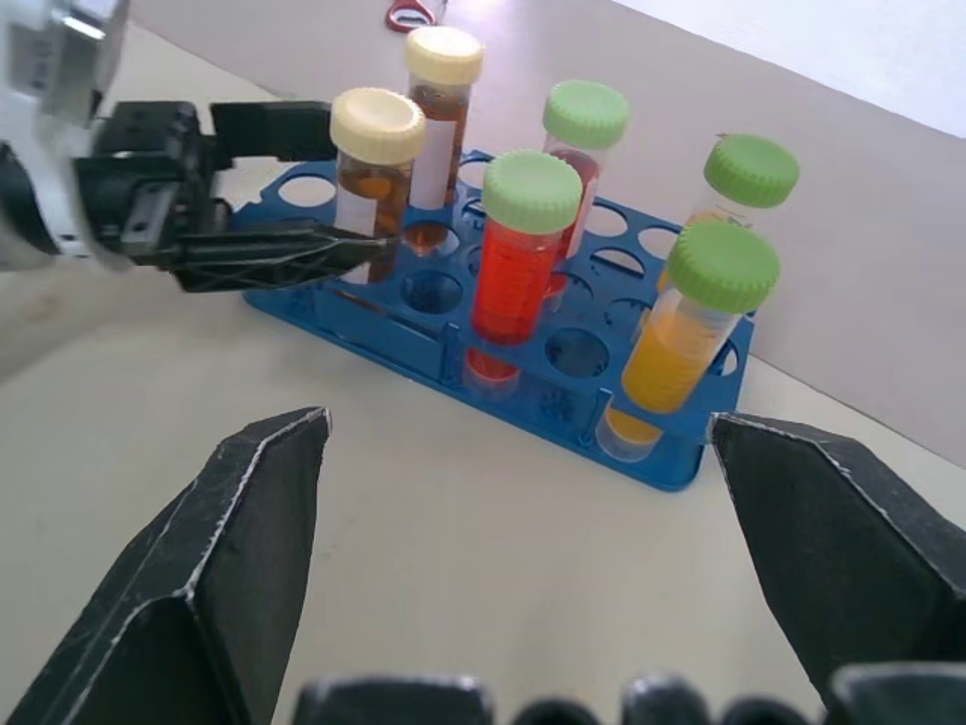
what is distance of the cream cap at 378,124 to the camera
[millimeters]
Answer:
roughly 217 mm
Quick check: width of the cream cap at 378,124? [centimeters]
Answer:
roughly 3 cm
